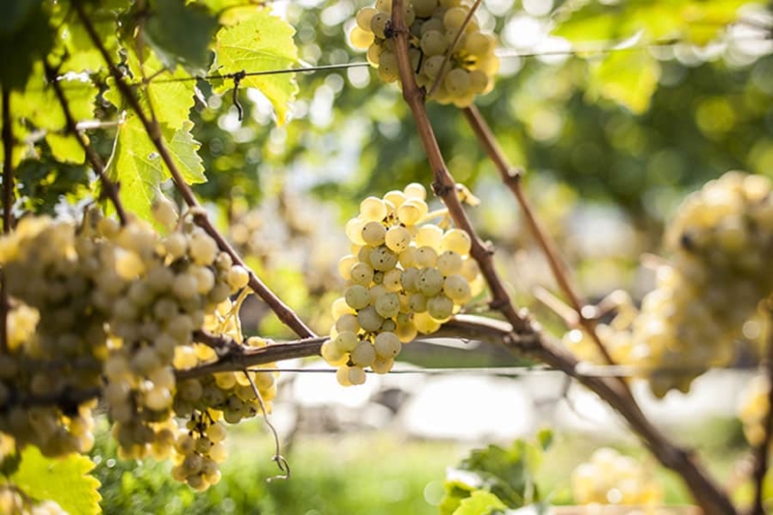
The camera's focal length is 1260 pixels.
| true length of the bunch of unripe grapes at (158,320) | 6 inches |
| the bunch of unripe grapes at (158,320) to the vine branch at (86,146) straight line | 7 inches |
